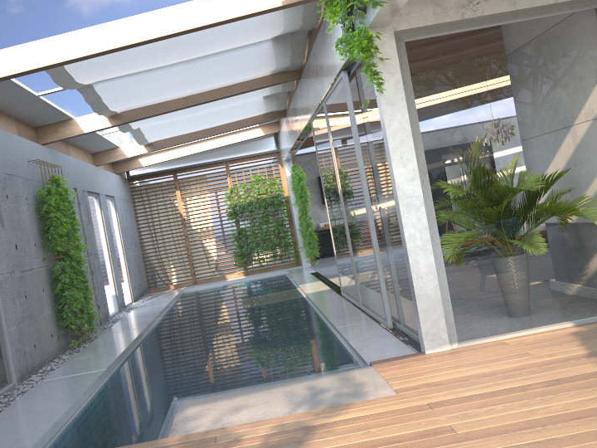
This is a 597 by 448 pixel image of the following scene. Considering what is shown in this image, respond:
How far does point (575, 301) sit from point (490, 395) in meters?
2.02

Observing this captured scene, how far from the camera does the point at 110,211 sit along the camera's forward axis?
16232 millimetres

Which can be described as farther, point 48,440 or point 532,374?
point 48,440

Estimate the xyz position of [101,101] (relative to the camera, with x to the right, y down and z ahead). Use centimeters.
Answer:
(-272, -169, 1006)

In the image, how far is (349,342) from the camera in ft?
24.2

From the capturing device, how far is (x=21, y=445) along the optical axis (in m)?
5.39

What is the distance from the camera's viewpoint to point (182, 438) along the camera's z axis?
481 cm

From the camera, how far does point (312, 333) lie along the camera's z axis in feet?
28.3

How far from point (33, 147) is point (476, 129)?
6.88 meters

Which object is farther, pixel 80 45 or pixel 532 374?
pixel 80 45

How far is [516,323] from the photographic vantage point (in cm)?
620

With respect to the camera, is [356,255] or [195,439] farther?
[356,255]

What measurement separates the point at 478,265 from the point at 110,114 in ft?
22.9

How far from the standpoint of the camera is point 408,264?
613 cm

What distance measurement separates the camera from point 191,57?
9089 mm

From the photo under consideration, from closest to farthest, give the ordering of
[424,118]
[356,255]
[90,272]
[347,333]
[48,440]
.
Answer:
1. [48,440]
2. [424,118]
3. [347,333]
4. [356,255]
5. [90,272]

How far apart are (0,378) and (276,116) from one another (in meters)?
9.28

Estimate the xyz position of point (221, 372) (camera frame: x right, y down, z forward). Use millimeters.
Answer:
(-759, 1471, 7231)

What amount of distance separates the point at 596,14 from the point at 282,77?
19.5 feet

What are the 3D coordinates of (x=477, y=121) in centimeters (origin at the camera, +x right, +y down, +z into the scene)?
(148, -85, 618)

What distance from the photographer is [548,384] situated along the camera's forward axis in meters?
4.63

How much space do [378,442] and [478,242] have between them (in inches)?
102

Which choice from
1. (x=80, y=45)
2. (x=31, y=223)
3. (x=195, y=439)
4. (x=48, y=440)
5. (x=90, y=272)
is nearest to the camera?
(x=195, y=439)
